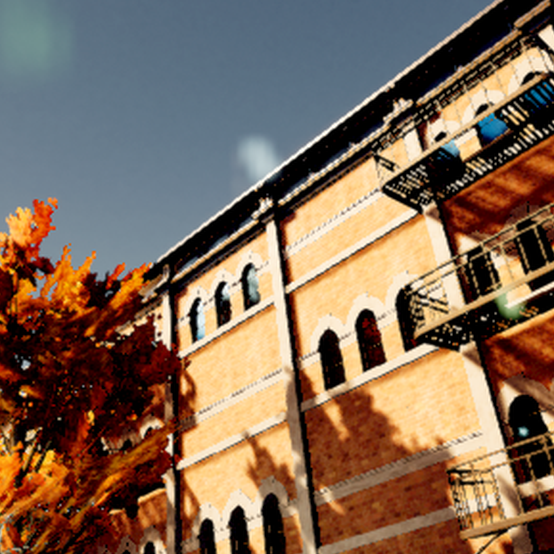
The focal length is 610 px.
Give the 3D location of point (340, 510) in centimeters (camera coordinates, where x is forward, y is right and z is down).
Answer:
(1070, 116, 396)

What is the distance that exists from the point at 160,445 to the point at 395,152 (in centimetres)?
673

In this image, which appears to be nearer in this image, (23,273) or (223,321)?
(23,273)

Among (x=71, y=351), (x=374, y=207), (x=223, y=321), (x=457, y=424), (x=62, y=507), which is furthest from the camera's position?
(x=223, y=321)

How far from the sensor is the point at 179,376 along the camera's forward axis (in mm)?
15433

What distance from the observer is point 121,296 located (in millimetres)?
11280

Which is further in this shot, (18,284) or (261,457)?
(261,457)

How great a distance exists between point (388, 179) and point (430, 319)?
2.47 metres

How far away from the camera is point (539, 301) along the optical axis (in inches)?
320

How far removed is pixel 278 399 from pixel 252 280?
10.1 feet

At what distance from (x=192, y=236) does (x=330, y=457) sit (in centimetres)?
695

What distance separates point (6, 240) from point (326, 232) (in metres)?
5.55

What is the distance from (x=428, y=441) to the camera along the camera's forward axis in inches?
379

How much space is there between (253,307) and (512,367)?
6402 mm

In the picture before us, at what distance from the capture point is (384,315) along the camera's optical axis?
10887 millimetres

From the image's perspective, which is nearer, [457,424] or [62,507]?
[457,424]

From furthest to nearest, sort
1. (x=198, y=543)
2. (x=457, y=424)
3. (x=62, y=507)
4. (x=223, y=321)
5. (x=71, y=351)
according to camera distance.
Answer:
(x=223, y=321)
(x=198, y=543)
(x=71, y=351)
(x=62, y=507)
(x=457, y=424)

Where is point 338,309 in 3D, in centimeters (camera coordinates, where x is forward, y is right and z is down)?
(1187, 125, 61)

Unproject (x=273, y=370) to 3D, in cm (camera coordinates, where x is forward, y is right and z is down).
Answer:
(1290, 3, 188)

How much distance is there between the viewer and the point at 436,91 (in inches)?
431

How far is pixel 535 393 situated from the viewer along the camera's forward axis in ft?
27.4

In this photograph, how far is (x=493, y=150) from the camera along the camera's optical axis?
10073mm

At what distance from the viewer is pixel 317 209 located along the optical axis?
1305cm
